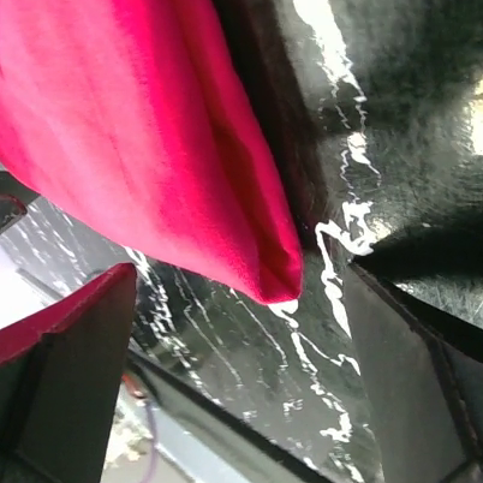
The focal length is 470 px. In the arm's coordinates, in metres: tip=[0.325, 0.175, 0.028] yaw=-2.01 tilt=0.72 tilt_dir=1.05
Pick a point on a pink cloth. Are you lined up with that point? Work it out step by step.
Pink cloth: at (70, 36)
Where the gripper would land, going straight down: (239, 274)
Offset right in the picture ≈ -0.054 m
Offset up in the picture ≈ 0.063 m
Picture right, in the arm's axes = (cos(yaw), sin(yaw)) = (cos(-2.01), sin(-2.01)) = (-0.425, -0.905)
Picture up, in the arm's axes = (-sin(yaw), cos(yaw)) = (0.905, -0.425)
Move = offset right * picture right + offset up * picture up = -0.054 * (-0.425, -0.905) + 0.063 * (0.905, -0.425) = (0.080, 0.022) m
Goal = tip + move = (0.325, 0.175) + (0.080, 0.022) = (0.405, 0.197) m
Distance to move = sqrt(0.080^2 + 0.022^2) = 0.083 m
Lined up (within 0.02 m)? 0.083 >= 0.02, so no
